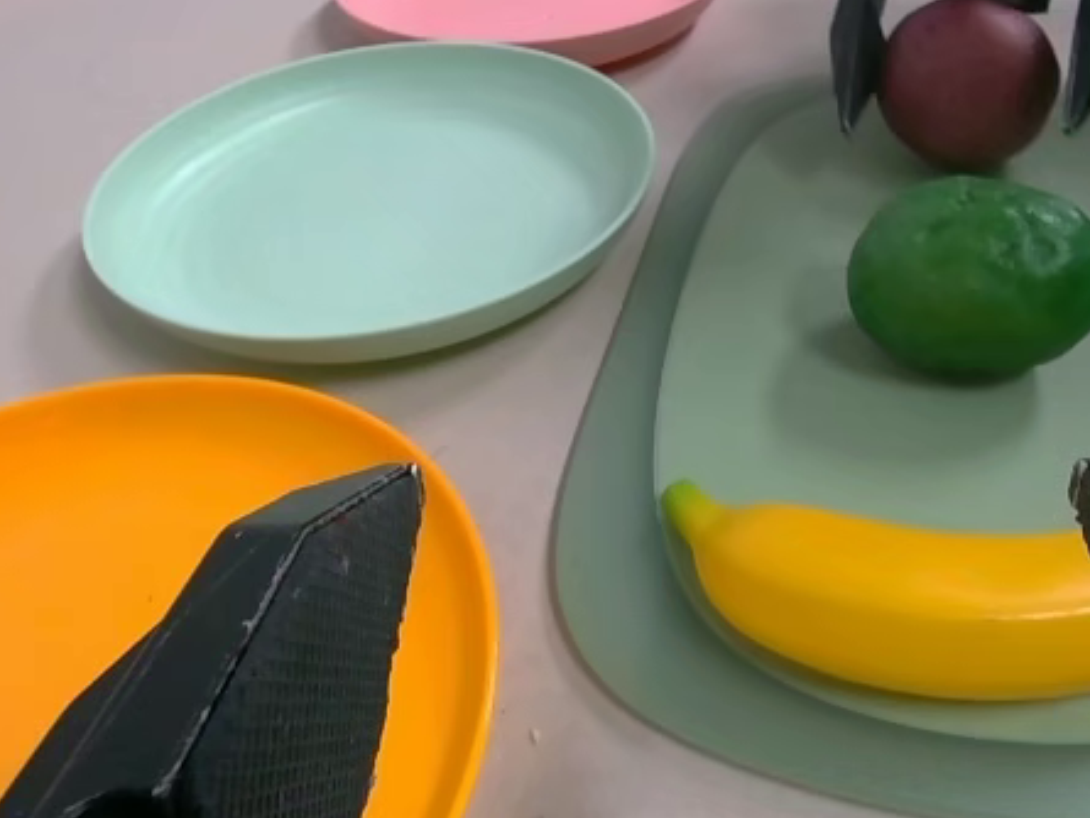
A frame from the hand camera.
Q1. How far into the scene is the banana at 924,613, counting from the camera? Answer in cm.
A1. 18.6 cm.

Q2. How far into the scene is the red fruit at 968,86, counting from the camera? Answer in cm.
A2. 31.1 cm.

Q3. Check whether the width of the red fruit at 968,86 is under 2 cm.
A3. No.

